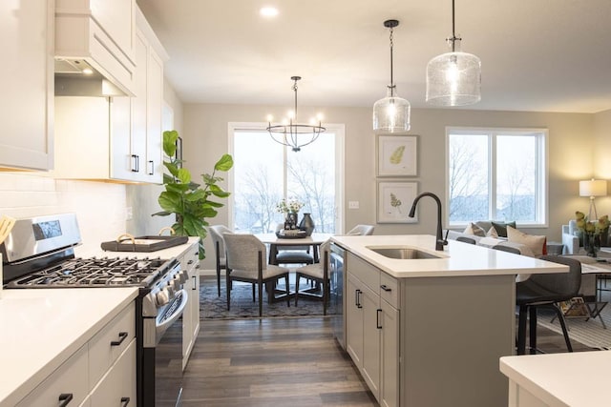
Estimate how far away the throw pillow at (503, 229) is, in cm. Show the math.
Edges: (491, 224), (515, 224)
Actual span ~ 38.7 cm
Span in pixels = 515 - 491 = 24 px
Focal length ~ 400 px
Depth = focal length * actual span / span in pixels = 400 * 38.7 / 24 = 645.0 cm
